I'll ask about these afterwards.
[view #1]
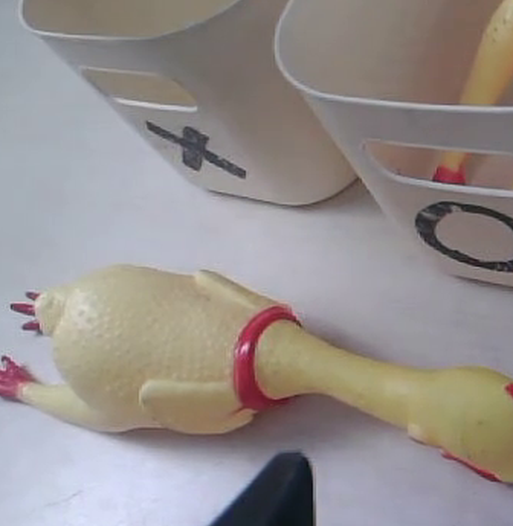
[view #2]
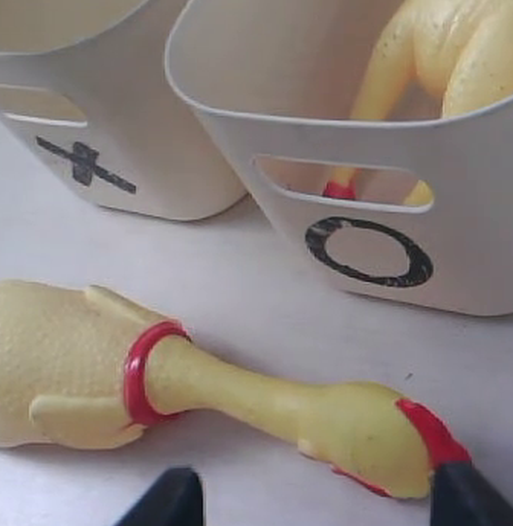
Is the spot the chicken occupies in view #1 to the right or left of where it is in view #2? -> right
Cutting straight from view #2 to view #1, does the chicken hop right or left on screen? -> right
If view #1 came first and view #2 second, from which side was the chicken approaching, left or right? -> right
